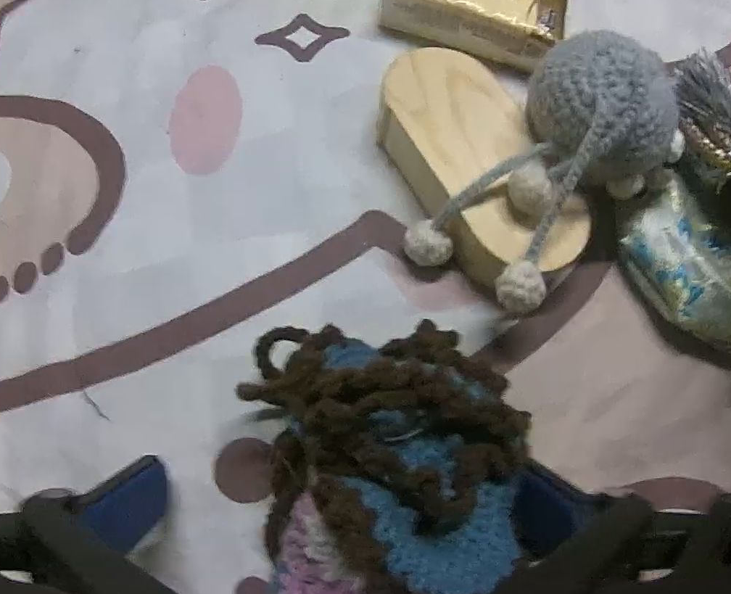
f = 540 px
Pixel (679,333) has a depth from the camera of 18 centimeters.
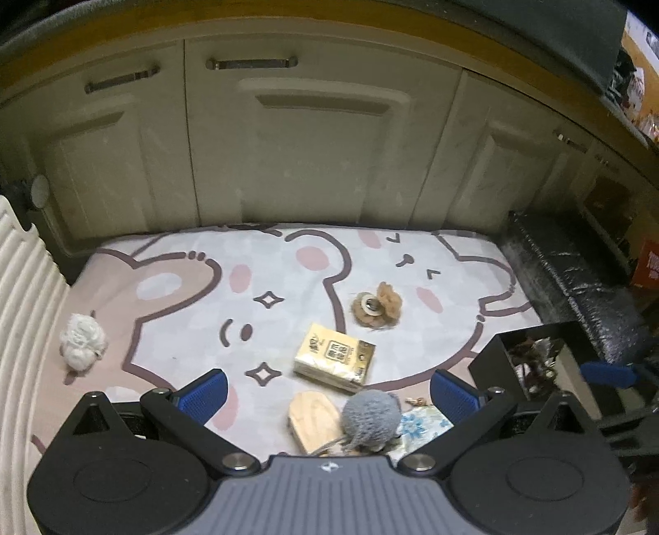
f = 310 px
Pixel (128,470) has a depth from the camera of 5 centimeters.
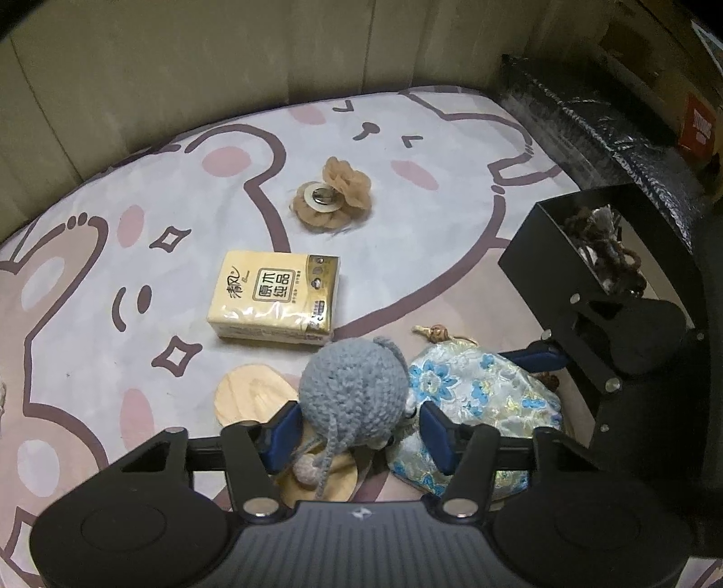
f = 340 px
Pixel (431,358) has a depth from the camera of 20 centimeters.
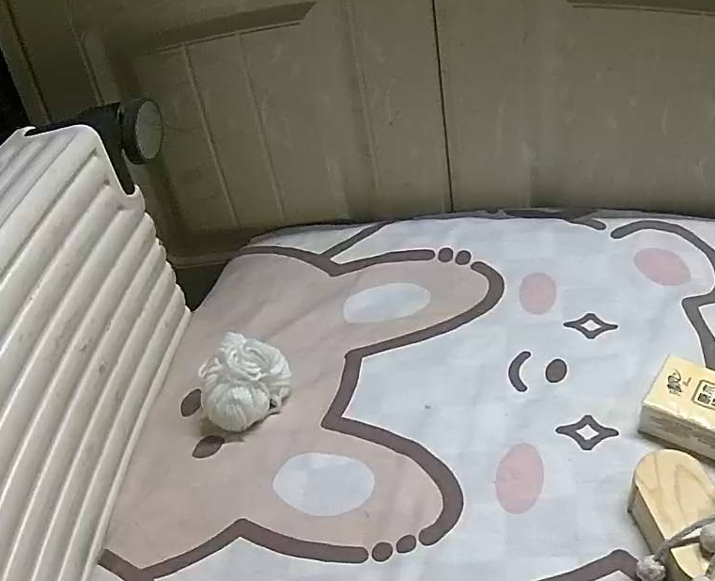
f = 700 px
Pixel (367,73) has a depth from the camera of 55 centimeters.
